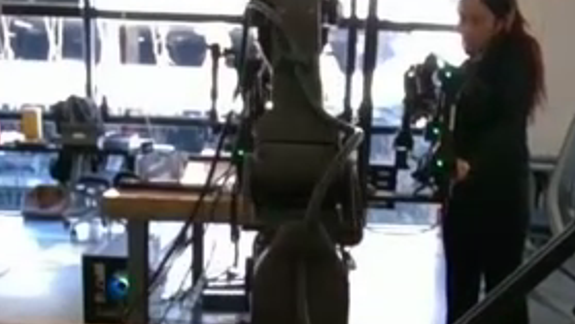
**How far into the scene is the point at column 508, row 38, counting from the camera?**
about 207 cm

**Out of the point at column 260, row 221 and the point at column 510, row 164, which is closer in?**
the point at column 260, row 221

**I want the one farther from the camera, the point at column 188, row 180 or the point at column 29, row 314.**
the point at column 29, row 314

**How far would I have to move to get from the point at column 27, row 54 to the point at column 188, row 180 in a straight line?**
about 251 cm

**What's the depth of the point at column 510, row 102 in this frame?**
about 200 cm

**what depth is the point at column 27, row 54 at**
about 417 cm

